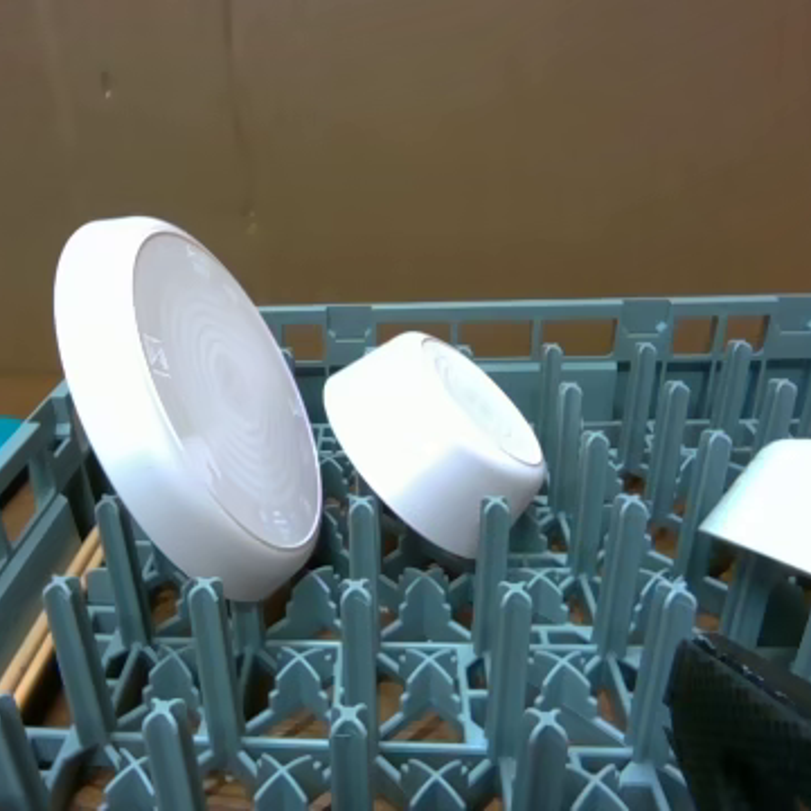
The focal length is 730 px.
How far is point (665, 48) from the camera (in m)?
0.503
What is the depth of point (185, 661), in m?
0.327
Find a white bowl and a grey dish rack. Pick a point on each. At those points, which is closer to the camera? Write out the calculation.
White bowl: at (179, 375), depth: about 28.6 cm
Grey dish rack: at (514, 649), depth: about 24.7 cm
Depths: 24.7 < 28.6
Closer: grey dish rack
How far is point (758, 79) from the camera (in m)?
0.505
